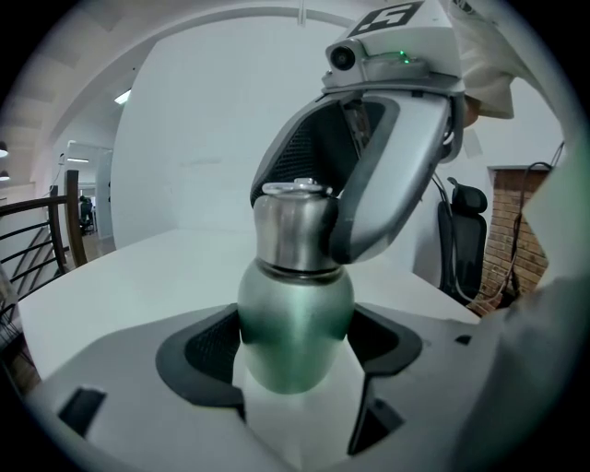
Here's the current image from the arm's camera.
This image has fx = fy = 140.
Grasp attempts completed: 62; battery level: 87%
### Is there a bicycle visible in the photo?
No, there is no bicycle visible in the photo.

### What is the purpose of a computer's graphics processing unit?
A graphics processing unit performs many calculations in parallel, chiefly to render images and video.

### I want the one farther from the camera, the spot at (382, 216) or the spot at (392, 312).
The spot at (392, 312)

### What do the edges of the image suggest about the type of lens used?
The dark, rounded corners and curved distortion suggest that a wide-angle or fisheye lens was used.

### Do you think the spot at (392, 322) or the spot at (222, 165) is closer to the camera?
The spot at (392, 322)

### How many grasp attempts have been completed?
A total of 62 grasp attempts have been completed.

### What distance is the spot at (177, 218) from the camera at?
513mm

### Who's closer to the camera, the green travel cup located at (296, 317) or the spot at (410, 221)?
The green travel cup located at (296, 317)

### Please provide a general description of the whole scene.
A metallic and pale green container stands on a white surface, with grey and black gripper parts around it and a second device bearing a small camera behind it. The surroundings are mostly white, with a dark railing on the left. A black office chair and a section of brick wall can be seen on the right.

